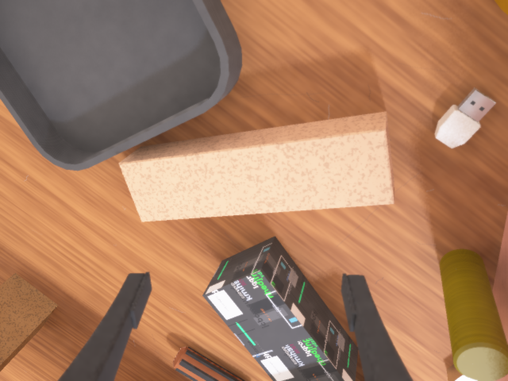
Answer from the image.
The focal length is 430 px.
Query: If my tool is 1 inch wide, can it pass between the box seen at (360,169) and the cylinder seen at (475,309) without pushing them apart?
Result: Yep
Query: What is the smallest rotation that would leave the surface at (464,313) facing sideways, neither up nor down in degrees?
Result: 0
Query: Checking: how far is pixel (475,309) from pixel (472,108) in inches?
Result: 4
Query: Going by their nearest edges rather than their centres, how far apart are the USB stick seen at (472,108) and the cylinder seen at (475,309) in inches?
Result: 3
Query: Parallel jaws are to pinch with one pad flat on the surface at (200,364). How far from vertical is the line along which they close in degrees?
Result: 68
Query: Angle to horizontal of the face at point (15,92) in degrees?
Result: 90
